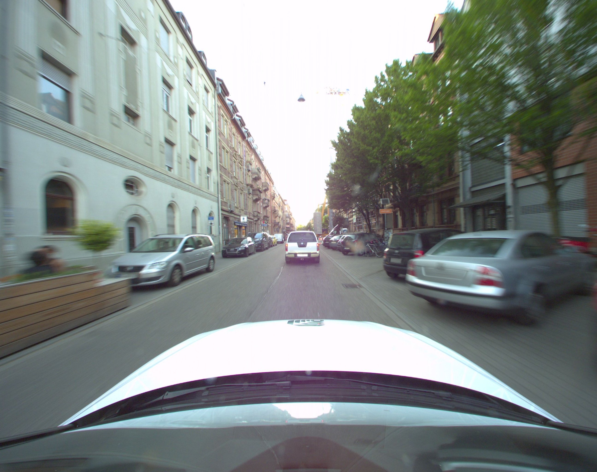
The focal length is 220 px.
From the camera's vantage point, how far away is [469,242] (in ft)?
13.5

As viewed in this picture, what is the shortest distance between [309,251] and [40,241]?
31.0 feet

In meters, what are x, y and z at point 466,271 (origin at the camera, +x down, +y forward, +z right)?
(0.57, 3.46, 2.54)

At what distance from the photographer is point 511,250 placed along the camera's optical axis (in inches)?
144

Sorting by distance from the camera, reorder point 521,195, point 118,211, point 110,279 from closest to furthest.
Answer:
point 110,279
point 118,211
point 521,195

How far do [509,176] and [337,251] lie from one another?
12.0 metres

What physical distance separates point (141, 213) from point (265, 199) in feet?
115

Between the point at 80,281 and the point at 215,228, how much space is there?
17068 mm

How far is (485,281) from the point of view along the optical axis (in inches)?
129

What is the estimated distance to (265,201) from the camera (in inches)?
1807

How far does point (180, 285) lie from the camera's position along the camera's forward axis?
686 cm

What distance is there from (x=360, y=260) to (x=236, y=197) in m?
20.5

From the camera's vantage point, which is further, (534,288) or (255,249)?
(255,249)

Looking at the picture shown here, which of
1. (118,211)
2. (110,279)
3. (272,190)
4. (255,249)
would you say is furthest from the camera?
(272,190)

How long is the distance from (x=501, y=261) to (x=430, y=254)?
1.07 m

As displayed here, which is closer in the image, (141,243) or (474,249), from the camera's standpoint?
(474,249)

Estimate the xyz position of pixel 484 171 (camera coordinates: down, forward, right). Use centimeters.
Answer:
(-421, 1515, 1234)

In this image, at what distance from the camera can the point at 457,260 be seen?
3.59 metres

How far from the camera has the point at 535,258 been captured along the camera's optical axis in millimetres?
3785

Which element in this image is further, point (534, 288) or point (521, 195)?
point (521, 195)

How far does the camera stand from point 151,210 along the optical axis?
1184 centimetres

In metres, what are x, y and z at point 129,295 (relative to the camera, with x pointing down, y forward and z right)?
(1.33, 4.97, -3.85)

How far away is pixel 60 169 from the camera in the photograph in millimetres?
7417
